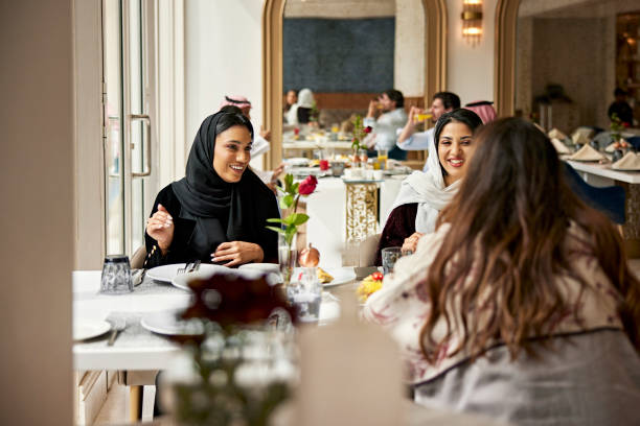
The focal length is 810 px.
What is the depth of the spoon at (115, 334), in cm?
181.7
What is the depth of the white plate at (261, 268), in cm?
246.7
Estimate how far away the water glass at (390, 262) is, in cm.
226.6
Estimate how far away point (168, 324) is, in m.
1.79
